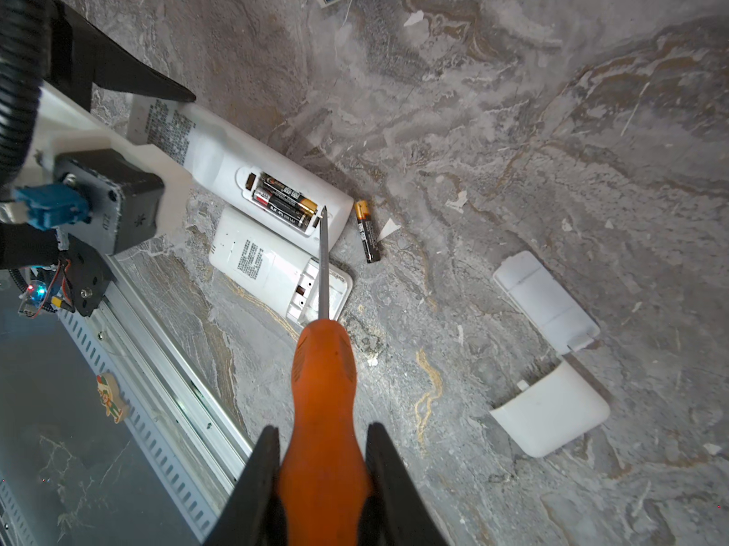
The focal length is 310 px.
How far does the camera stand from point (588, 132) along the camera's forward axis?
19.3 centimetres

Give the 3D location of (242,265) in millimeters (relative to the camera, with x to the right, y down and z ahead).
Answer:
(-103, -6, 242)

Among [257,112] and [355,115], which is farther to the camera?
[257,112]

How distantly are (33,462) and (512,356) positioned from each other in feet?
2.127

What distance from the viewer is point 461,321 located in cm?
21.9

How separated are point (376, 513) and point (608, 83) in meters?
0.230

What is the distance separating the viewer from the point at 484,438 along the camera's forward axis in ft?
0.730

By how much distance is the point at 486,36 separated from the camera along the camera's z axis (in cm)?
20.0

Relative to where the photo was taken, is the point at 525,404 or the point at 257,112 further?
the point at 257,112

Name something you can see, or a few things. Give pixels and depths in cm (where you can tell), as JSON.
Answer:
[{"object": "screwdriver", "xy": [325, 378]}, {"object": "wider remote", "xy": [261, 255], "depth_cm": 23.6}]

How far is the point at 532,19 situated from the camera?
7.63 inches

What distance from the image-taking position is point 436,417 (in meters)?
0.230

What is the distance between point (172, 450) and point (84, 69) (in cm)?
33.3

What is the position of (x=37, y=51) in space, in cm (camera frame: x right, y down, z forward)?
(-9.3, -6.0, 7.3)

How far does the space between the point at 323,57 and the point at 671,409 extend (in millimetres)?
299

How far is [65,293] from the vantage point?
32.0 centimetres

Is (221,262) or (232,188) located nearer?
(232,188)

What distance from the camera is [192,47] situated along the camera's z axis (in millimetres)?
257
